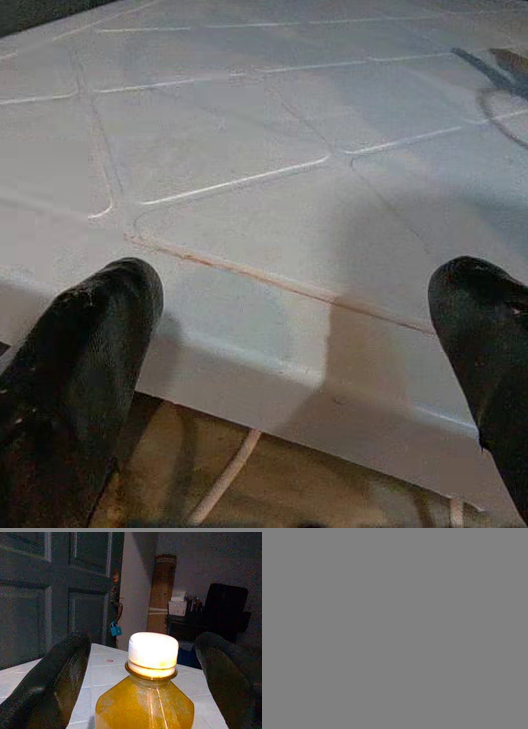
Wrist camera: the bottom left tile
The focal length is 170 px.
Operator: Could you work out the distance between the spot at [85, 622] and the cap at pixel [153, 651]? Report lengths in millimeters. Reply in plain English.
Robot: Measured in 3D, the distance from the spot at [85, 622] to the cap at pixel [153, 651] is 668 millimetres.
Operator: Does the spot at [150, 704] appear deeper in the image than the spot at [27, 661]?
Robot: No.
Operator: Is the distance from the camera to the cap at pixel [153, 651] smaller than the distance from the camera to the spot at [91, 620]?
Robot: Yes.
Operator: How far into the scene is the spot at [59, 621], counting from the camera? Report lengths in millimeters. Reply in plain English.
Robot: Relative to the camera, the spot at [59, 621] sits at a depth of 589 millimetres.
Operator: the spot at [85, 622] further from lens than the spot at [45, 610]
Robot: Yes.
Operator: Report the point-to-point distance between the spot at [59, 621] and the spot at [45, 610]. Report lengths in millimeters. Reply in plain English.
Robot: Between the spot at [59, 621] and the spot at [45, 610], the distance is 71 millimetres.
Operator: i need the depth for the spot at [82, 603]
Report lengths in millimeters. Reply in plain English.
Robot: The spot at [82, 603] lies at roughly 687 millimetres from the camera.
